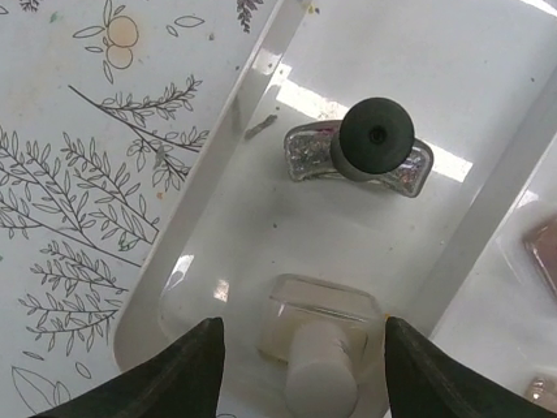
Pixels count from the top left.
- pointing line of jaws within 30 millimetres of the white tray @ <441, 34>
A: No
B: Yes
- A
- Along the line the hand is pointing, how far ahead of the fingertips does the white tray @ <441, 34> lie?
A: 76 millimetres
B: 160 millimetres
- A
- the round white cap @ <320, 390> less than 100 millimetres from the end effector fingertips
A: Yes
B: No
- A
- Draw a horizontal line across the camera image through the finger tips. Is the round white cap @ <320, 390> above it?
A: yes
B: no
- B
